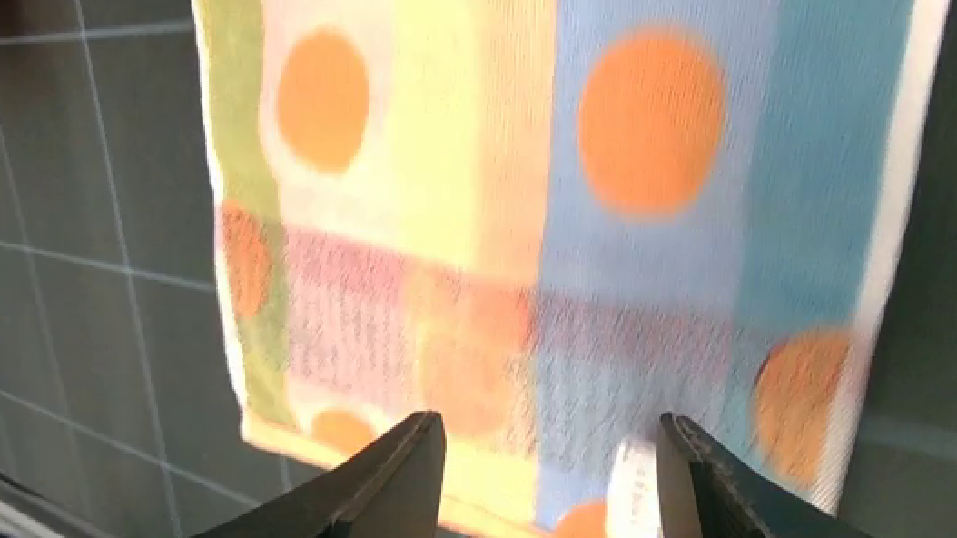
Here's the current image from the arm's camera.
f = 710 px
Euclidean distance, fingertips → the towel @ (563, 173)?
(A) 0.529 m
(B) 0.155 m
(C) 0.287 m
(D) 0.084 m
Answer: (D)
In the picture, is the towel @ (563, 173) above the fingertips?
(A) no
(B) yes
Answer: (B)
